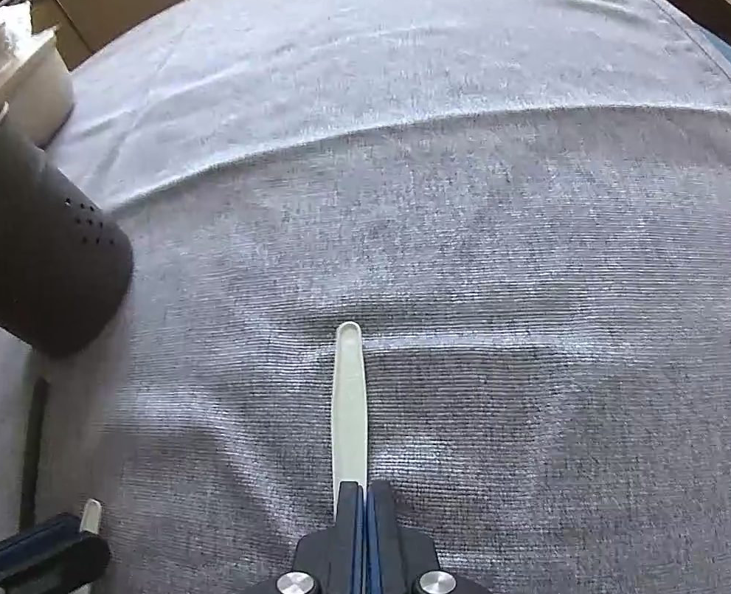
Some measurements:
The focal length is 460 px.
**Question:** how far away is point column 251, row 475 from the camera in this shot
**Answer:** 12.9 centimeters

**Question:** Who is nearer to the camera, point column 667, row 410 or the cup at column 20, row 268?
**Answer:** Point column 667, row 410

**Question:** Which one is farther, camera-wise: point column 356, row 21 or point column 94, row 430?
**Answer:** Point column 356, row 21

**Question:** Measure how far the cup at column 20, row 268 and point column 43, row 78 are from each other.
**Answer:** 29.8 centimeters

